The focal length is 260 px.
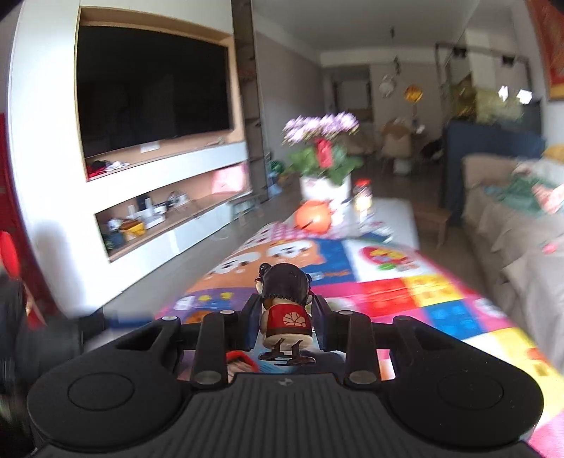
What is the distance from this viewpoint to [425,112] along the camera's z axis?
14.367 feet

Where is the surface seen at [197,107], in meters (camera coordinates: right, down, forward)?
(-0.776, -1.159, 2.036)

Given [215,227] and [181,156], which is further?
[215,227]

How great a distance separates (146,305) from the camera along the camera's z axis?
54.27 inches

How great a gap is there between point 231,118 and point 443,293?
2.55 meters

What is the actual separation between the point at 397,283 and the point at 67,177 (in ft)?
5.36

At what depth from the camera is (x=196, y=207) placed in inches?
86.92

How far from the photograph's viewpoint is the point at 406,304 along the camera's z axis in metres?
0.43

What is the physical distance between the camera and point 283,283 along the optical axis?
12.4cm

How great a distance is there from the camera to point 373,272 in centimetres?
53.4

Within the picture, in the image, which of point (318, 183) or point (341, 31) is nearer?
point (318, 183)

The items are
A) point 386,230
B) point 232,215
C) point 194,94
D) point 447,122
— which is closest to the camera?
point 386,230

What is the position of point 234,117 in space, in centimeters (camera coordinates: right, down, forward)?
(-52.1, -123.9, 246.3)

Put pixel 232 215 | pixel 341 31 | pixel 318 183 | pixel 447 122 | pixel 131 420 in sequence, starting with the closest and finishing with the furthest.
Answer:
pixel 131 420 < pixel 318 183 < pixel 447 122 < pixel 232 215 < pixel 341 31

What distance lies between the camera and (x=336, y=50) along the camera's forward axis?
459.7 centimetres

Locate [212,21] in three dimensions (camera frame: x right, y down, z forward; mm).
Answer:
(-700, -2084, 1816)

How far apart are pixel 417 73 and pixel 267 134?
3.74 m

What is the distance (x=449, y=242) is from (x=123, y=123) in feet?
8.12

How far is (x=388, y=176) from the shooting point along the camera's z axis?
155.00 inches

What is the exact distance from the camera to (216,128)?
90.20 inches

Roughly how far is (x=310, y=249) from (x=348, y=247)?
3.85 inches

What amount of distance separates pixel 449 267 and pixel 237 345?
66.48 inches

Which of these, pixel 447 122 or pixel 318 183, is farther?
pixel 447 122
